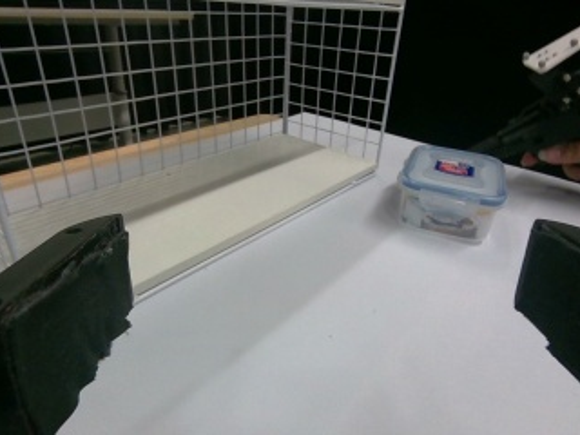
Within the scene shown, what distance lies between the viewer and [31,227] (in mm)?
319

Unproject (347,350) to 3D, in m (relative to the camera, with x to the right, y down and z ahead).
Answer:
(0.036, 0.083, 0.245)

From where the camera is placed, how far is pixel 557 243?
7.8 centimetres

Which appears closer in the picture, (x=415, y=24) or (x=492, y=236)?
(x=492, y=236)

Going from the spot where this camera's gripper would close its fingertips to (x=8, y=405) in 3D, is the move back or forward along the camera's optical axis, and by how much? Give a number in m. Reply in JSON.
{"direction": "back", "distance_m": 0.058}

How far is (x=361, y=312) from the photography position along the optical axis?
0.276 meters

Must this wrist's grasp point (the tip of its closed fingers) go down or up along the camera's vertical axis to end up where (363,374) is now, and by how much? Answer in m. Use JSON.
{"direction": "down", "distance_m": 0.084}

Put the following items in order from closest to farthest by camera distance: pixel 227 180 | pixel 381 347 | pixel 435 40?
pixel 381 347 → pixel 227 180 → pixel 435 40

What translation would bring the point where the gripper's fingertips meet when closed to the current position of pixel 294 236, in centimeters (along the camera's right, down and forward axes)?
(-0.4, 1.0, 24.6)

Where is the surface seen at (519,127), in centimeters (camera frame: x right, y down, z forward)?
(26.3, -10.3, 45.1)

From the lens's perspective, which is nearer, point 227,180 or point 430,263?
point 430,263

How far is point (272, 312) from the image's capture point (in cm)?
27.1

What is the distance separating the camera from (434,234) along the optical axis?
0.376 m

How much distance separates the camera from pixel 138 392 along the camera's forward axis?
0.210 m

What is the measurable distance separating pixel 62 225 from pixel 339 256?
0.233 m

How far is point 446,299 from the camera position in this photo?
0.293 m

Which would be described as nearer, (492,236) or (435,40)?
(492,236)

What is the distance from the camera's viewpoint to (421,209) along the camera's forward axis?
14.41 inches

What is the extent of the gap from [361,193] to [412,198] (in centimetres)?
9.3

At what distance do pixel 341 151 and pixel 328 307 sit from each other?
29.2cm

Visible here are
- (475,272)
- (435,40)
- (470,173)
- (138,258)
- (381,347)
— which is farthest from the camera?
(435,40)

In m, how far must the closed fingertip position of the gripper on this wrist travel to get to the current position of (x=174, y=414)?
0.145

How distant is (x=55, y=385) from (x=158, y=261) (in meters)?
0.236

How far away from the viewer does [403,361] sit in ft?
0.786

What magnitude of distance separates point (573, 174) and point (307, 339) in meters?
0.394

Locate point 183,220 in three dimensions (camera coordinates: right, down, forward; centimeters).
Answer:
(-9.3, 0.2, 34.4)

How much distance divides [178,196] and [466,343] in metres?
0.276
